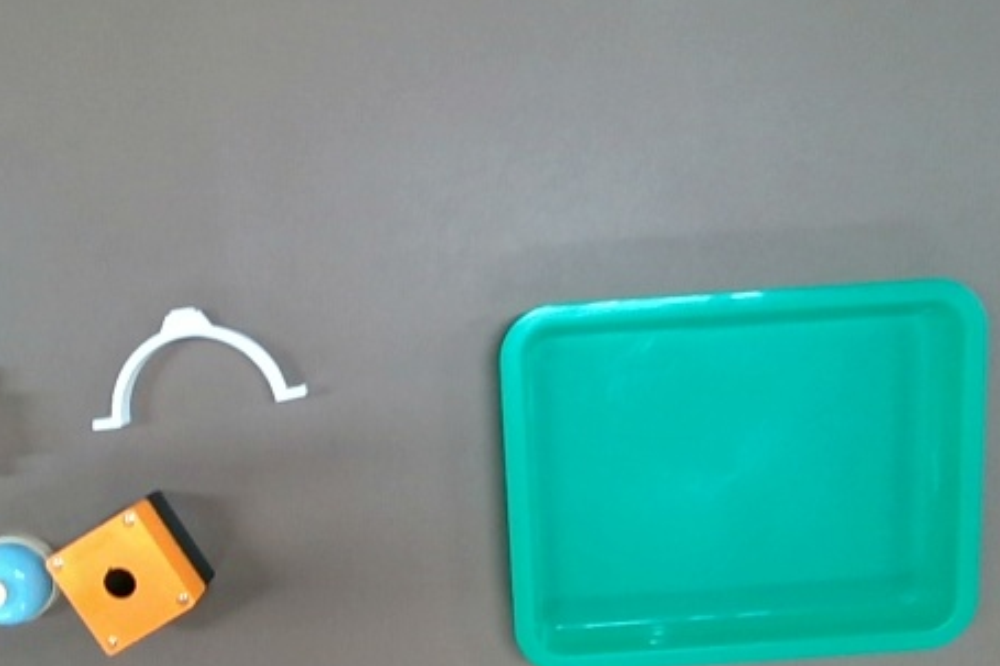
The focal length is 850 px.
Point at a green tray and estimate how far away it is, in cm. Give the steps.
Pixel: (746, 471)
Endpoints: (508, 491), (981, 462)
Span in the image = √((981 − 508)² + (491 − 462)²) = 474 px
True span ≈ 33.1 cm
Distance = focal length × true span / span in the image = 850 × 33.1 / 474 = 59.4 cm
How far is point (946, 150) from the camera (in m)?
0.581
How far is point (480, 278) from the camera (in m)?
0.595
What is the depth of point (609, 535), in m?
0.624
